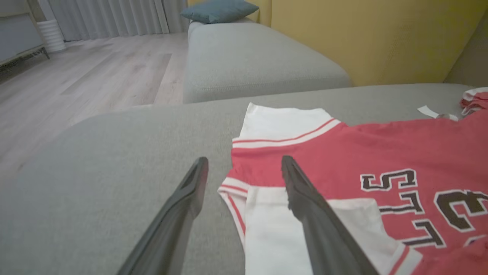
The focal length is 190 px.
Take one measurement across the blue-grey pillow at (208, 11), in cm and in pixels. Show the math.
True size ≈ 60.9 cm
Opposite edges: (182, 11), (254, 11)
Size in pixels = 254 − 182 = 72 px
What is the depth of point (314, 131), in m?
0.271
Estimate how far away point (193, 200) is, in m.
0.078
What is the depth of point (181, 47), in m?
2.291
